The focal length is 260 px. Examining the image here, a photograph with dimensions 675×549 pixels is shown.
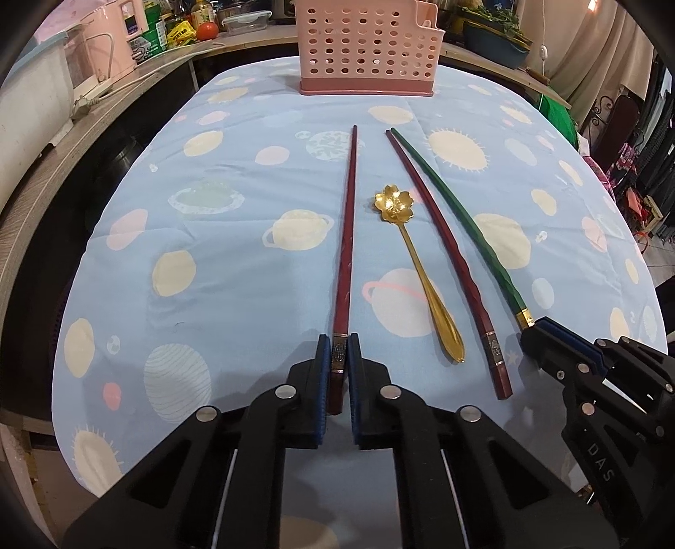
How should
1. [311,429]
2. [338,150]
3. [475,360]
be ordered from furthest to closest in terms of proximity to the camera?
[338,150]
[475,360]
[311,429]

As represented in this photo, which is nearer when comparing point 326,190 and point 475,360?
point 475,360

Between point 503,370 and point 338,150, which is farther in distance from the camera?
point 338,150

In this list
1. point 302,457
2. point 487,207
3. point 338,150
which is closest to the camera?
point 302,457

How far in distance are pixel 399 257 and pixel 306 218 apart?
2.57 inches

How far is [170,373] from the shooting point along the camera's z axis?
11.5cm

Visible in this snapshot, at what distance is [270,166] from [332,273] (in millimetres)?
112

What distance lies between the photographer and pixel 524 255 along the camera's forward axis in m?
0.157

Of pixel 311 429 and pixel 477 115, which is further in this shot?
pixel 477 115

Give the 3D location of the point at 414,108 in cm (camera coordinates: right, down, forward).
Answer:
(9.1, -19.8, 25.5)

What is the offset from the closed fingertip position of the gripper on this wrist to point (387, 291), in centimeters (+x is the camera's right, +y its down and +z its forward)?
(2.7, -2.5, 1.2)

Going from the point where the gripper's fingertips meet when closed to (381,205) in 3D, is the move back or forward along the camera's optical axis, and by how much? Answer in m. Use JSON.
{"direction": "forward", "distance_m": 0.034}

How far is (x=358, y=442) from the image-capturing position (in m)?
0.066

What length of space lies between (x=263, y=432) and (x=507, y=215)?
216mm

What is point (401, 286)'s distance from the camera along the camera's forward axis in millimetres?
144

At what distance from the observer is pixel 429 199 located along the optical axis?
0.571 ft

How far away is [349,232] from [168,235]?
0.431 feet

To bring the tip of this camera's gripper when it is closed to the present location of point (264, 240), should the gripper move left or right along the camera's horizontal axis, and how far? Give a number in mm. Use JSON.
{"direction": "left", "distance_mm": 46}

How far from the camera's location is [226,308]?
136mm

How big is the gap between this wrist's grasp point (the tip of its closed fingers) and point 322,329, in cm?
1.0

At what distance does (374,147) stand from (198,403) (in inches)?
9.04

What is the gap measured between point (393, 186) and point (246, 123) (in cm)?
18.2

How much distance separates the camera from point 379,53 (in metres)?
0.226

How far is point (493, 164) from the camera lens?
20.7 cm

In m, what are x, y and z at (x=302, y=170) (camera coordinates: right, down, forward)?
(-0.028, -0.081, 0.191)

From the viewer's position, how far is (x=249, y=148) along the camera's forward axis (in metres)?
0.207

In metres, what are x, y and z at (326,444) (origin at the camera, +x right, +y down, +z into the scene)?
(-0.006, 0.080, 0.104)
